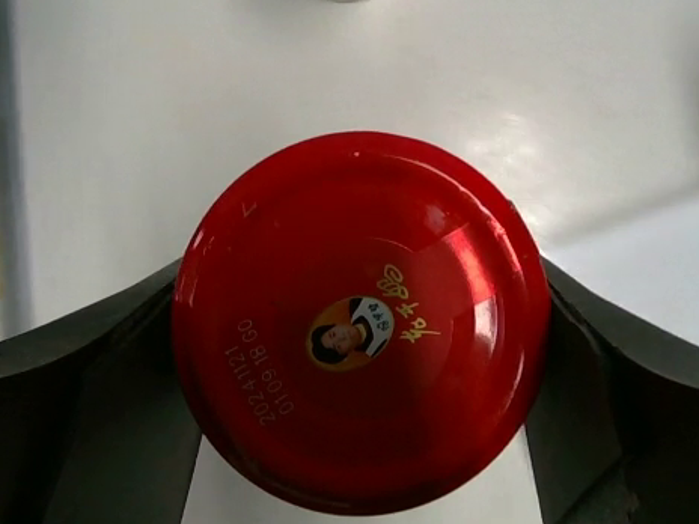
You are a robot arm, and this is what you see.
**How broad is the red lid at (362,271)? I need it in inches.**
2.4

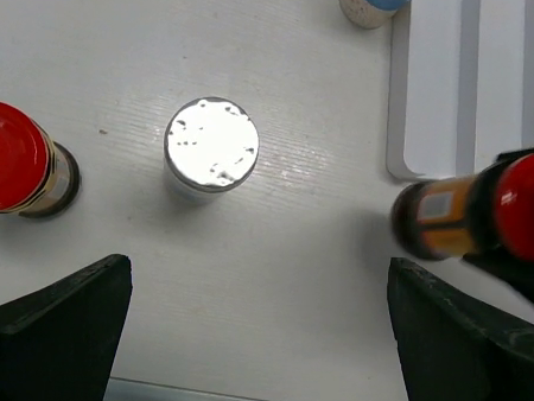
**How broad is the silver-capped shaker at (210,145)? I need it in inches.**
2.3

